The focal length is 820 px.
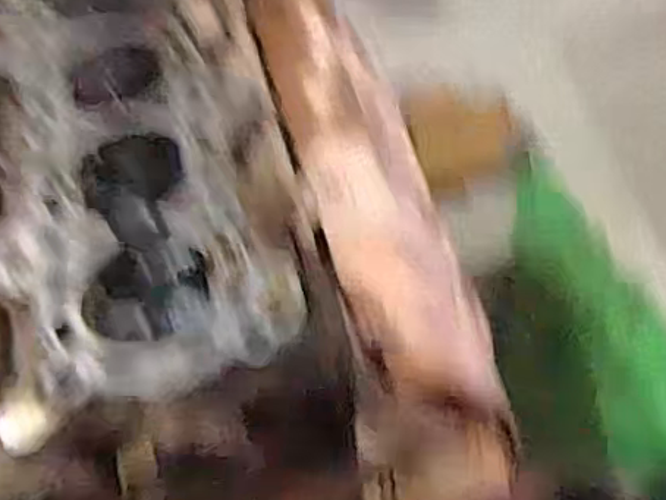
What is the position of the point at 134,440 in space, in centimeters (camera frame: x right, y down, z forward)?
(-9.5, 9.1, 40.7)

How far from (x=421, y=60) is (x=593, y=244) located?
20.19 inches

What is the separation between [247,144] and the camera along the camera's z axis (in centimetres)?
49.3

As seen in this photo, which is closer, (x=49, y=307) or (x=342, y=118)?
(x=49, y=307)

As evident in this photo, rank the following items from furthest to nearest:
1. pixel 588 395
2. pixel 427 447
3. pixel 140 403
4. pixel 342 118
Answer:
pixel 588 395 > pixel 342 118 > pixel 427 447 > pixel 140 403

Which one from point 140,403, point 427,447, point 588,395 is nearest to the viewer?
point 140,403

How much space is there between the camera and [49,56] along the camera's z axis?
53.5cm

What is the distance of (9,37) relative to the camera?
0.545 m

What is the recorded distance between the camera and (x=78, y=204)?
1.520ft

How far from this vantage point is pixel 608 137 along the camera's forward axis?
1.371 m

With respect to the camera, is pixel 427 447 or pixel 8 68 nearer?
pixel 427 447

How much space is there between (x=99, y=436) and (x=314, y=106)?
0.232 metres

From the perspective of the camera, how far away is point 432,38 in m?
1.540

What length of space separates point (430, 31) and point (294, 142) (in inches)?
45.60

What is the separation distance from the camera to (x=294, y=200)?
18.61 inches

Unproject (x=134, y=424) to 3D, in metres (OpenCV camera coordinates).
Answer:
(-0.094, 0.083, 0.405)

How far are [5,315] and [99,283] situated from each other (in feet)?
0.168

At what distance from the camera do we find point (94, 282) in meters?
0.436

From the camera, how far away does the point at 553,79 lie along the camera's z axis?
1406 millimetres

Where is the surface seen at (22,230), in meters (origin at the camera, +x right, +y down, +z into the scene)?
(-0.168, -0.011, 0.458)

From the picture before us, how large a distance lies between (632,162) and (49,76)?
107.5 centimetres

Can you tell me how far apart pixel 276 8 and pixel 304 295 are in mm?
231

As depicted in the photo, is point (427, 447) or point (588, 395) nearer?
point (427, 447)
